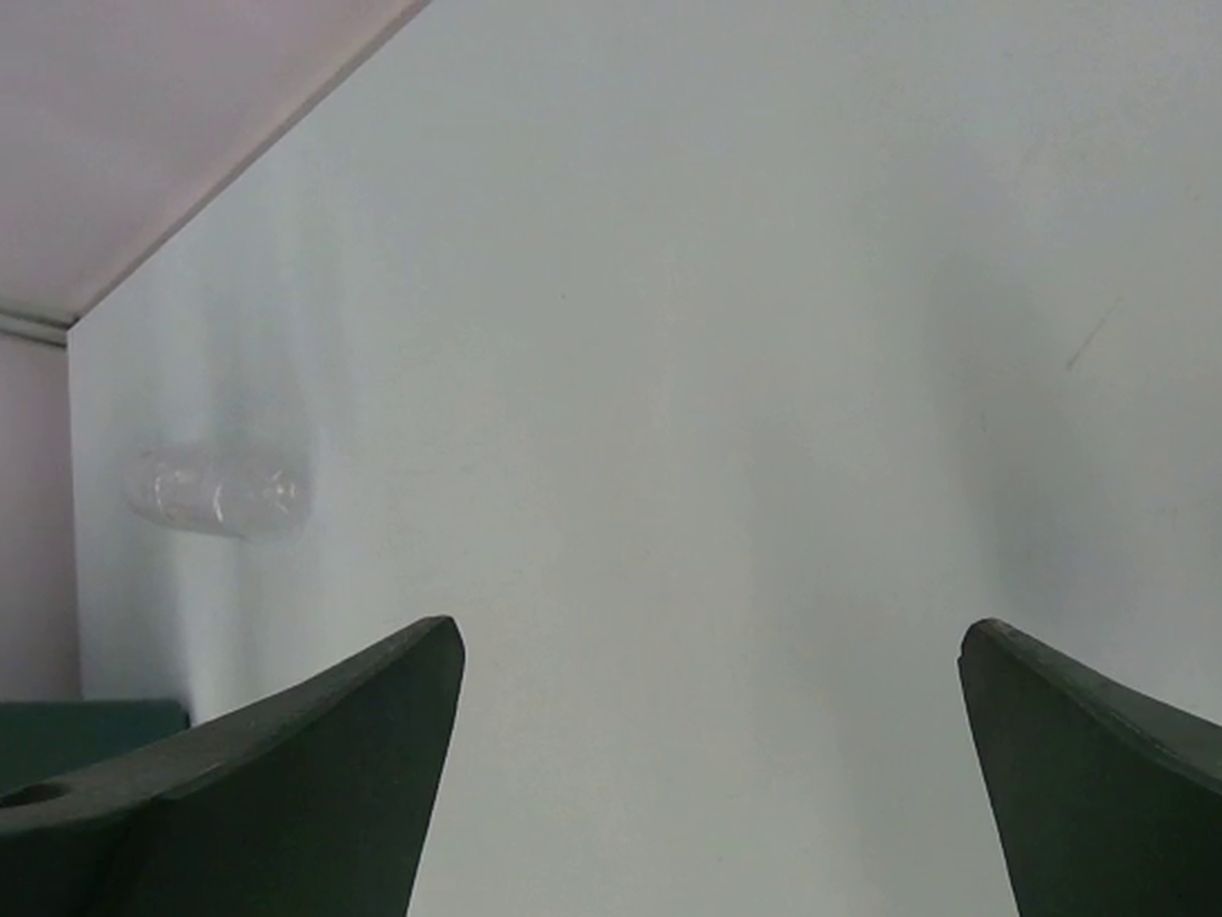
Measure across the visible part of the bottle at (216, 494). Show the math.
True size ≈ 6.1 cm
Endpoints: (214, 533), (220, 451)
Apparent size = √((220 - 214)² + (533 - 451)²) = 82 px
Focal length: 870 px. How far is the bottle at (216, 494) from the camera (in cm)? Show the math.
Depth = focal length × true size / apparent size = 870 × 6.1 / 82 = 64.7 cm
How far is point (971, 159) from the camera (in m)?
0.370
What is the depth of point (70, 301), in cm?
83.6
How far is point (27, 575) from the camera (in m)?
0.783
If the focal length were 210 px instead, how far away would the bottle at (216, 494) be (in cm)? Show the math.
Depth = focal length × true size / apparent size = 210 × 6.1 / 82 = 15.6 cm
